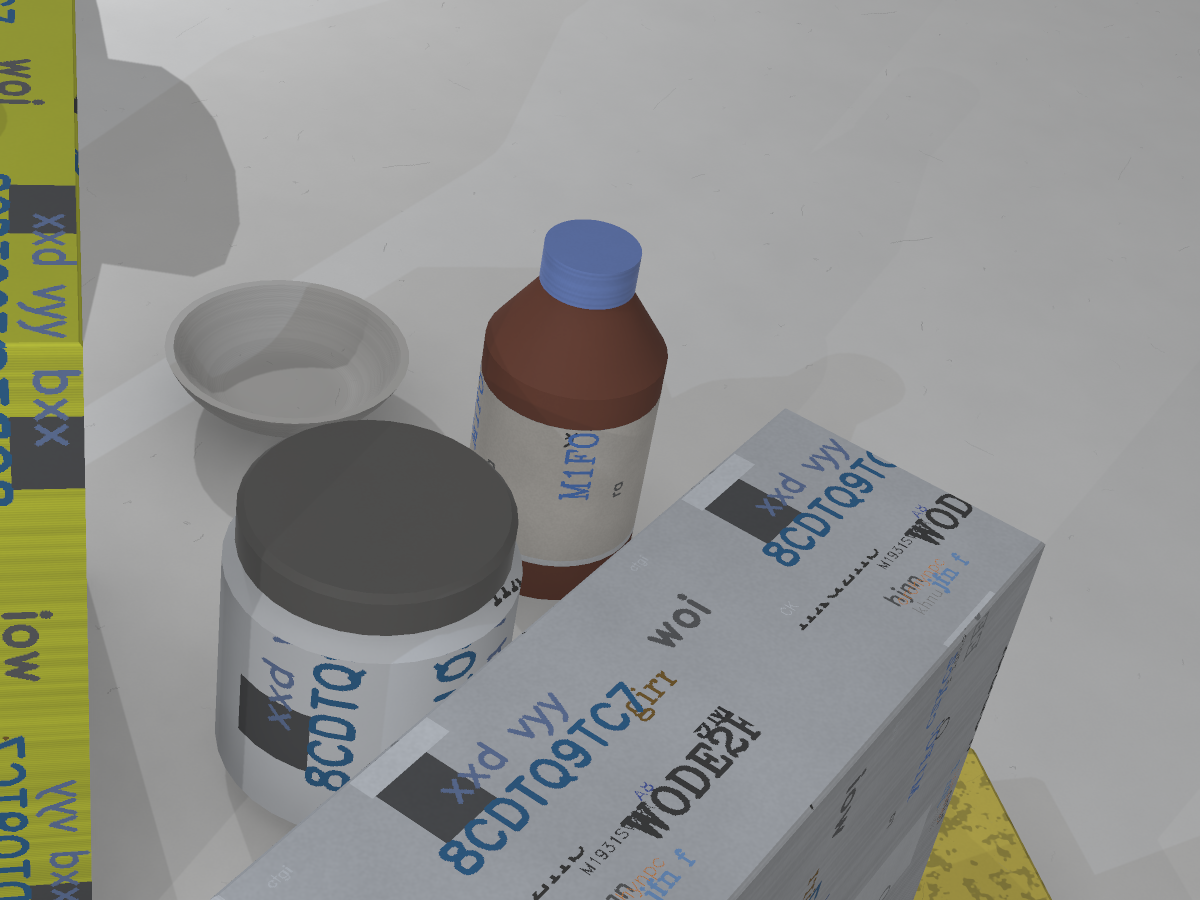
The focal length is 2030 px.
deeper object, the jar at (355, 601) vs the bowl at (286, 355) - the bowl
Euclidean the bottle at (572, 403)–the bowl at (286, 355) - 6.6 in
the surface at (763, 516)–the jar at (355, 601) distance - 6.9 in
